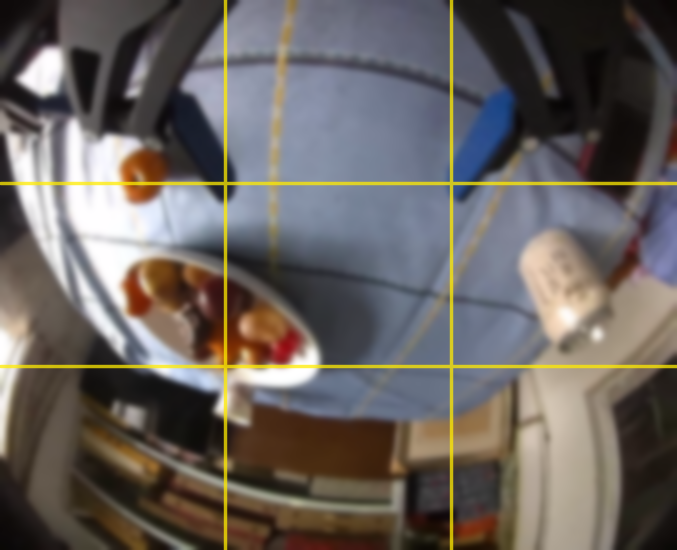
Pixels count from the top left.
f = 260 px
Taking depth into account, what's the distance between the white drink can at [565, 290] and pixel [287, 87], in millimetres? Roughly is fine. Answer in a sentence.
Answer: The segment joining the white drink can at [565, 290] and pixel [287, 87] has a length of 224 mm.
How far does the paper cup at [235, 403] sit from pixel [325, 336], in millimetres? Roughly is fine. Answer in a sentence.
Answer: The paper cup at [235, 403] lies at a distance from pixel [325, 336] of about 245 mm.
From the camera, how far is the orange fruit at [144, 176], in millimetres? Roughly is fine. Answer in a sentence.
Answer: Measured from the camera, the orange fruit at [144, 176] is 137 mm away.
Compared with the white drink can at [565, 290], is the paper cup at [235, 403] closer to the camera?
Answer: no
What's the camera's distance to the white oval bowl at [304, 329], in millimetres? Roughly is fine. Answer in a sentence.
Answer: The camera is separated from the white oval bowl at [304, 329] by 225 mm.
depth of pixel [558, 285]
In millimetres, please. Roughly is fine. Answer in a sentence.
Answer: By my estimate, pixel [558, 285] is 137 mm from the camera.
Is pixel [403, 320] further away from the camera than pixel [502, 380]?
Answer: no
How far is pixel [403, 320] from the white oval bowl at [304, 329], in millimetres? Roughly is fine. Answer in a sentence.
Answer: Going straight from pixel [403, 320] to the white oval bowl at [304, 329] covers 104 mm.
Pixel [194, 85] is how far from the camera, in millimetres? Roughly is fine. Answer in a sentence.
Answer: Relative to the camera, pixel [194, 85] sits at a depth of 120 mm.
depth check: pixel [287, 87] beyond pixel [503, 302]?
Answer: no
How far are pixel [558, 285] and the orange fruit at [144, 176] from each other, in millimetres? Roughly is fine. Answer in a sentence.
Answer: distance from pixel [558, 285] to the orange fruit at [144, 176] is roughly 305 mm
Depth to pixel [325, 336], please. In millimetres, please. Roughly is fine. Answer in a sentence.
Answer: By my estimate, pixel [325, 336] is 296 mm from the camera.
